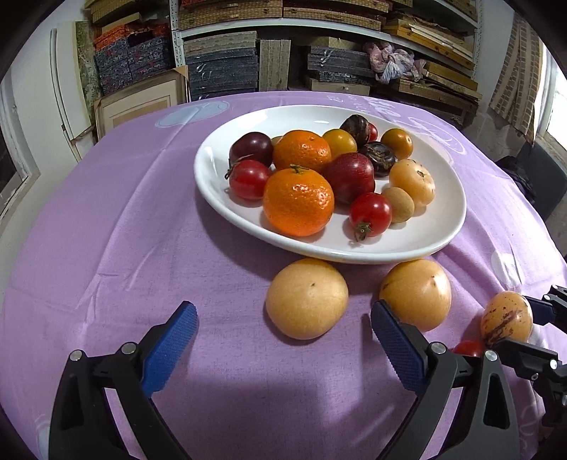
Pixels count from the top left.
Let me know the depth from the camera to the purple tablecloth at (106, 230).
Its depth is about 0.167 metres.
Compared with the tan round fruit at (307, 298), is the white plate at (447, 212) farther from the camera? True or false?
True
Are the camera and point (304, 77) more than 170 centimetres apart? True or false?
False
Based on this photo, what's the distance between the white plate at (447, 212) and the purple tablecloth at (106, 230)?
I'd say 0.319 metres.
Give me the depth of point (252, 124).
It's roughly 0.234 metres from the lens.
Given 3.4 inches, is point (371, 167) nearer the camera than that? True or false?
False
